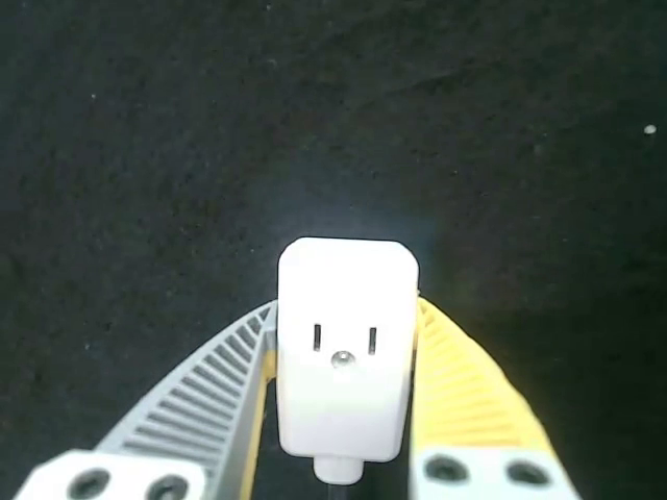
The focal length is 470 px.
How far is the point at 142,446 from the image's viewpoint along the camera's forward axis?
0.268ft

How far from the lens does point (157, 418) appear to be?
0.087 metres

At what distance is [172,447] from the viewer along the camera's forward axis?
8.2 cm

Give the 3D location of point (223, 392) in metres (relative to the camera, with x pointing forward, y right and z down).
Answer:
(0.093, -0.019, 0.029)

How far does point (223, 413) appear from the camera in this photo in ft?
0.294

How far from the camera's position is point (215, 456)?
81 millimetres

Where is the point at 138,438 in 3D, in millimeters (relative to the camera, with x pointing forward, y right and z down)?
(83, -32, 34)

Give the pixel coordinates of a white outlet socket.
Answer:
(348, 345)

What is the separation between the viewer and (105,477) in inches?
2.88

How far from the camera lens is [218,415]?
0.089 metres

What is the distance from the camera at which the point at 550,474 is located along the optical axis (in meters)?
0.074
